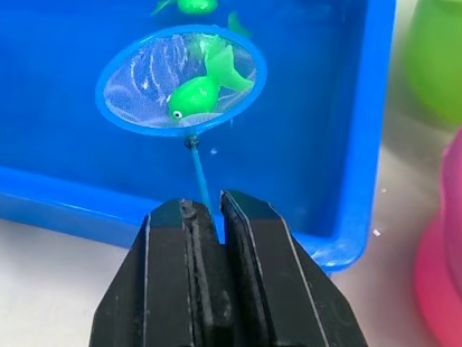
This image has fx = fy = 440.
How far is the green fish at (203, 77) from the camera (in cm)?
20.3
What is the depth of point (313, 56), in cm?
24.0
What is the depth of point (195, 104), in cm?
19.2
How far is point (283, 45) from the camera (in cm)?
24.5
